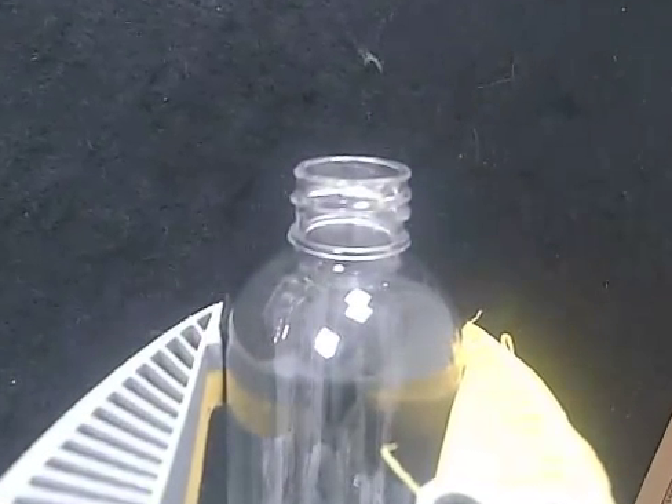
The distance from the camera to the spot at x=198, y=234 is twenty-four centimetres.
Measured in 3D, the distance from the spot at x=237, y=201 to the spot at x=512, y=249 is twelve centimetres.
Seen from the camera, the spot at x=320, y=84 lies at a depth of twenty-eight centimetres.
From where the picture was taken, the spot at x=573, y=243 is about twenty-eight centimetres away.
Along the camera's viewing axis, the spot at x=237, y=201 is twenty-five centimetres out.
